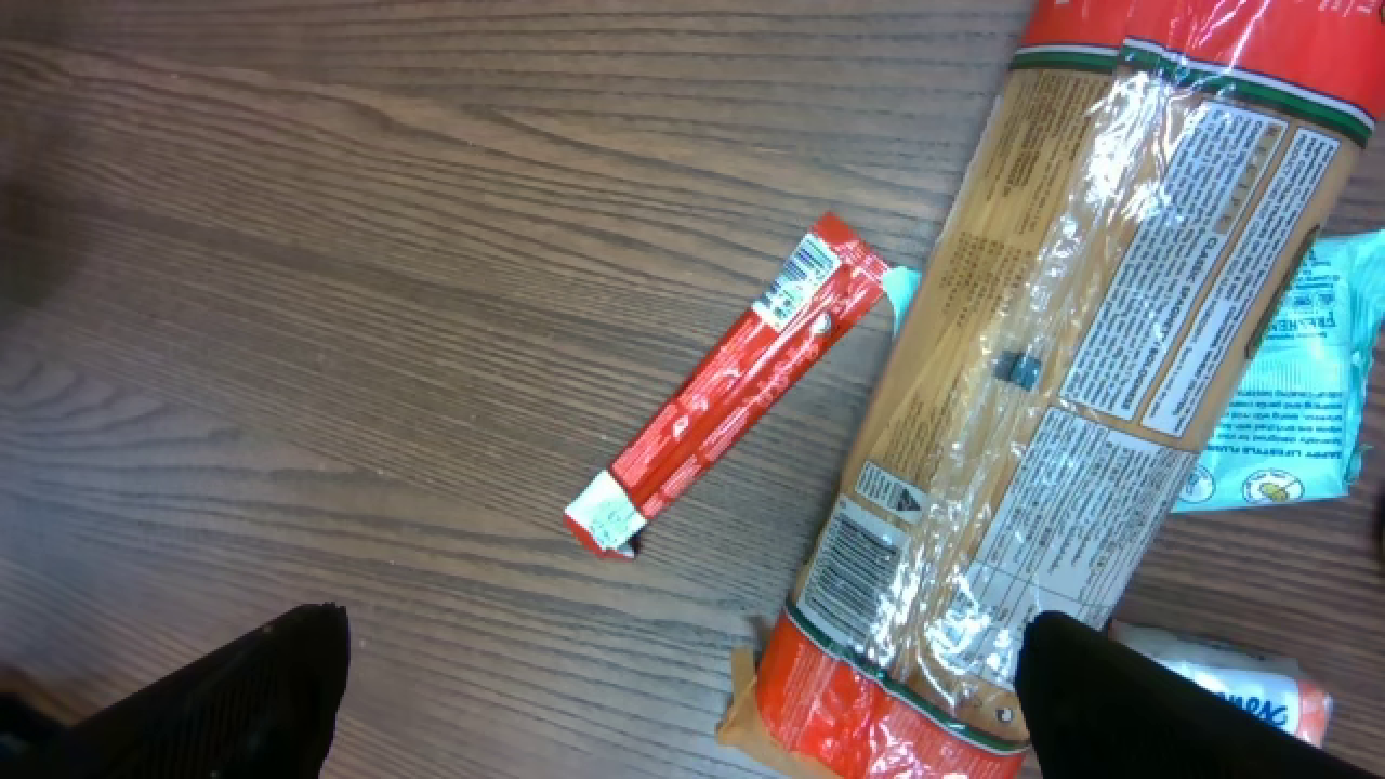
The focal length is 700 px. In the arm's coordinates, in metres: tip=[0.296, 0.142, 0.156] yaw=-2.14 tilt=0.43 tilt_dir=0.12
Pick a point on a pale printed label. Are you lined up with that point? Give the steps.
Pale printed label: at (1223, 312)
Where the gripper would land: (817, 442)
Error right in the picture ≈ 0.101 m
Error up in the picture ≈ 0.046 m
Picture right, in the arm's axes = (cos(yaw), sin(yaw)) = (cos(-2.14), sin(-2.14)) = (-0.539, -0.842)
Picture up, in the arm's axes = (-sin(yaw), cos(yaw)) = (0.842, -0.539)
Move = error right × picture right + error up × picture up = 0.101 × (-0.539, -0.842) + 0.046 × (0.842, -0.539) = (-0.016, -0.110) m
Goal = tip + move = (0.296, 0.142) + (-0.016, -0.110) = (0.280, 0.032) m
Length of the move = √((-0.016)² + (-0.110)²) = 0.111 m
Lined up (within 0.02 m)? 0.111 ≥ 0.02, so no
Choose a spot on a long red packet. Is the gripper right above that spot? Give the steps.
Long red packet: at (825, 291)
Where the gripper would land: (817, 442)
Error right in the picture ≈ 0.002 m
Error up in the picture ≈ 0.053 m
Picture right, in the arm's axes = (cos(yaw), sin(yaw)) = (cos(-2.14), sin(-2.14)) = (-0.539, -0.842)
Picture up, in the arm's axes = (-sin(yaw), cos(yaw)) = (0.842, -0.539)
Move = error right × picture right + error up × picture up = 0.002 × (-0.539, -0.842) + 0.053 × (0.842, -0.539) = (0.044, -0.030) m
Goal = tip + move = (0.296, 0.142) + (0.044, -0.030) = (0.340, 0.112) m
Length of the move = √(0.044² + (-0.030)²) = 0.053 m
Lined up (within 0.02 m)? 0.053 ≥ 0.02, so no
